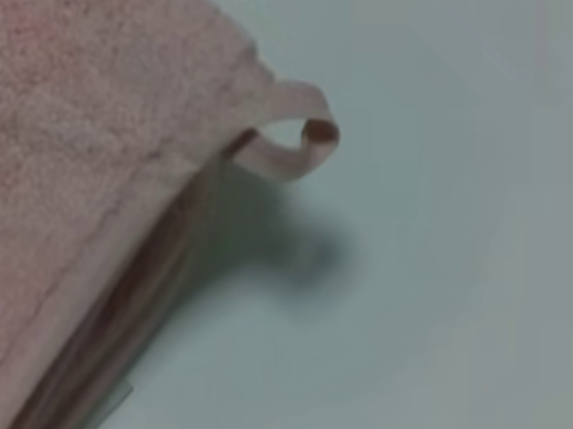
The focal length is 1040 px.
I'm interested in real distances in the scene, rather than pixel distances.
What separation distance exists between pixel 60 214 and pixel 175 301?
0.04 metres

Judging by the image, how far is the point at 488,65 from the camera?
0.850ft

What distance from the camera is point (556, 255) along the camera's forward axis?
0.25 meters

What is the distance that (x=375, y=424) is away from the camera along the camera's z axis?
0.24 meters

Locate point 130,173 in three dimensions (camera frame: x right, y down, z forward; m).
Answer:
(-0.030, -0.008, 0.201)

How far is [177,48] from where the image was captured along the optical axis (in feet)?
0.66

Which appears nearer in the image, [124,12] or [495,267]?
[124,12]

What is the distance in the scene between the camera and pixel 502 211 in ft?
0.83

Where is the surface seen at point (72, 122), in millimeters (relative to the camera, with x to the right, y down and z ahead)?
(-42, -18, 203)

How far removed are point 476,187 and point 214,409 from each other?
0.08 m

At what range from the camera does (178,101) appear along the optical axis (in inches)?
7.88

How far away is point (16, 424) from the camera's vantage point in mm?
203

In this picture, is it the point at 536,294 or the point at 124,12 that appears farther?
the point at 536,294

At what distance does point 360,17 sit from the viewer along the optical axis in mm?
252
